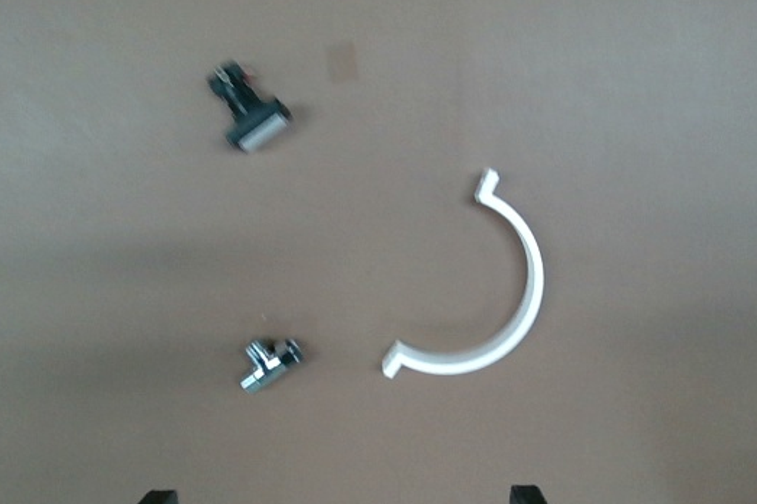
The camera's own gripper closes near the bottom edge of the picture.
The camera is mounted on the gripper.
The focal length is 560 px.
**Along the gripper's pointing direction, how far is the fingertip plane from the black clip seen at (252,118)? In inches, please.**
11.0 in

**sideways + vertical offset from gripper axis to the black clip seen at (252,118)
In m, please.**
0.089 m left; 0.169 m up

